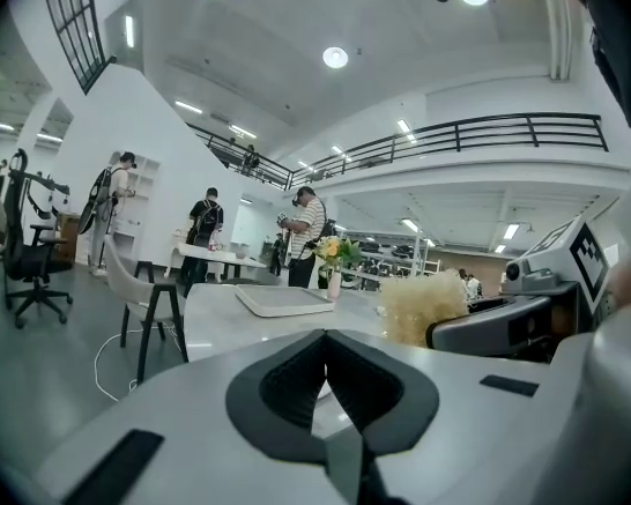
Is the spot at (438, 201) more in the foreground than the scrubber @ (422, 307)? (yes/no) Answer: no
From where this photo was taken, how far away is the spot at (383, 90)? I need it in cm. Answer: Somewhere near 349.6 cm.
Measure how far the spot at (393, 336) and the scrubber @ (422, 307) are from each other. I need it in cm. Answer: Around 3.5 cm.
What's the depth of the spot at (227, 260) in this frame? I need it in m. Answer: Roughly 1.371 m.
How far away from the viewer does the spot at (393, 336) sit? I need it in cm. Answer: It's roughly 13.6 cm from the lens.
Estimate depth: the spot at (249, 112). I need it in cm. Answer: I'd estimate 536.7 cm.
